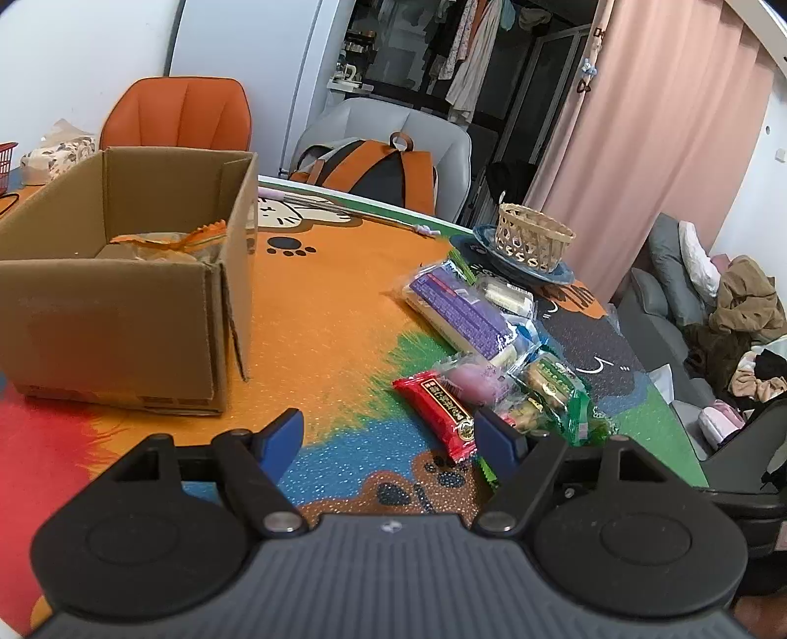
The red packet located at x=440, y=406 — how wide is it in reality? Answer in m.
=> 0.023m, roughly.
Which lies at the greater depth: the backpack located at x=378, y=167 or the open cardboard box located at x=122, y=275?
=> The backpack is deeper.
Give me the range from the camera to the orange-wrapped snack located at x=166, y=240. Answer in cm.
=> Maybe 12.8cm.
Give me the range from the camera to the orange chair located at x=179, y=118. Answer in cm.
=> It's 81.5cm away.
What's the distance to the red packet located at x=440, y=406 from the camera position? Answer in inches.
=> Maybe 8.4in.
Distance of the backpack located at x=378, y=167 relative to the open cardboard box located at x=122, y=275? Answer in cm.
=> 75.3cm
